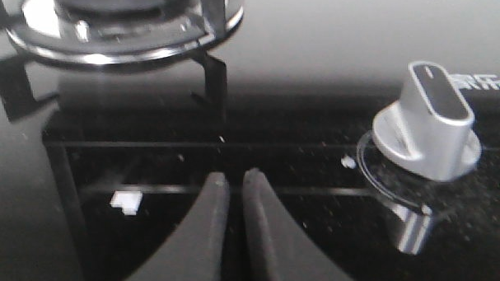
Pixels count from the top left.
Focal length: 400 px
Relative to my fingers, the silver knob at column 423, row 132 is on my right.
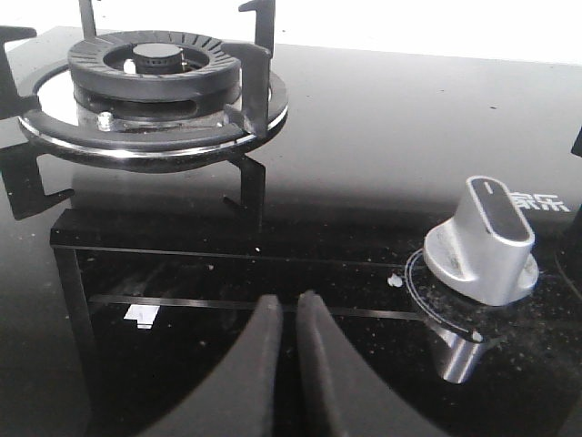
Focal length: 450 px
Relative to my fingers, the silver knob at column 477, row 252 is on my right.
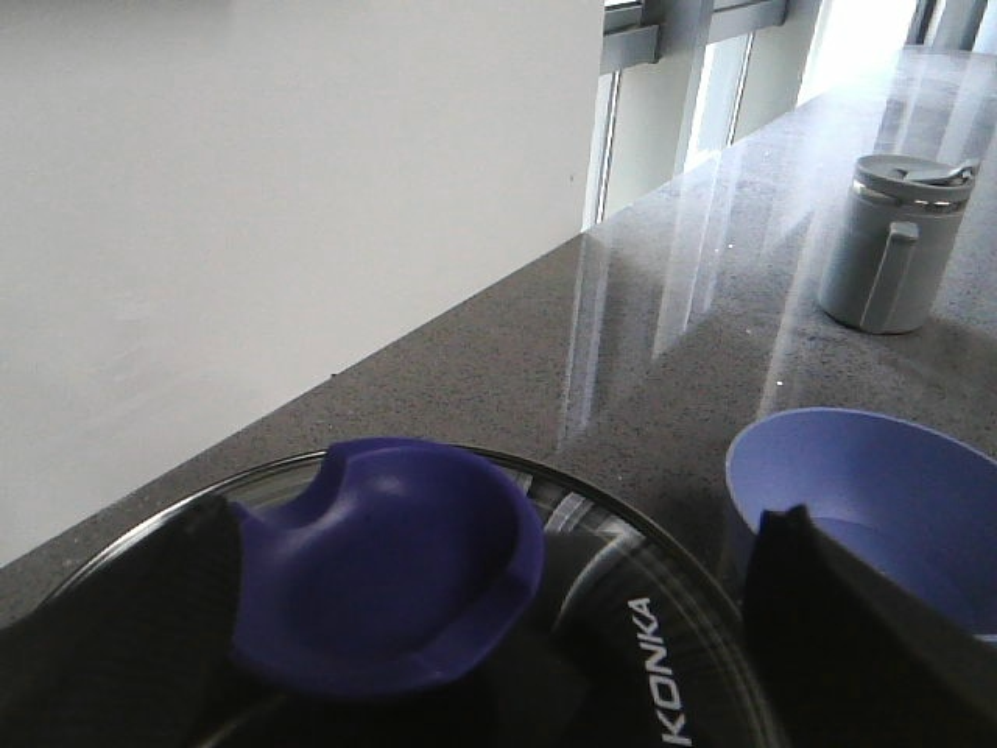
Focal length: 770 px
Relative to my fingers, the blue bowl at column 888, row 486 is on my right.
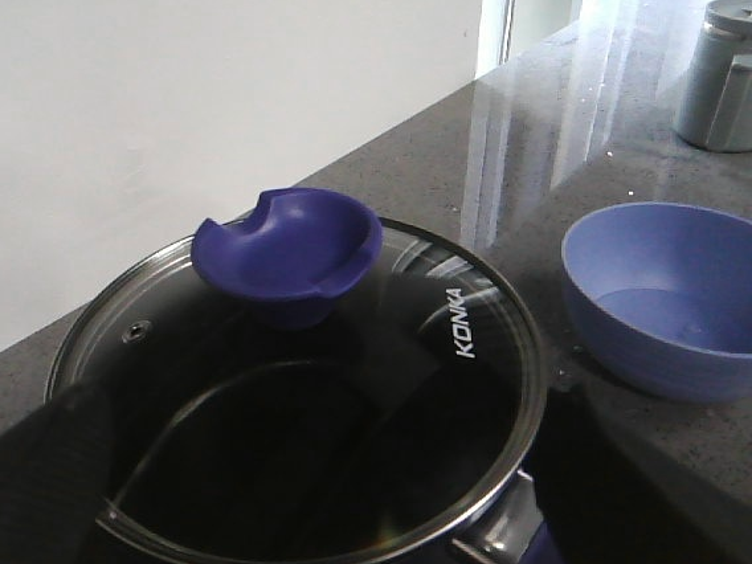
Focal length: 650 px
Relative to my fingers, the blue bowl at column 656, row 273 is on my right.
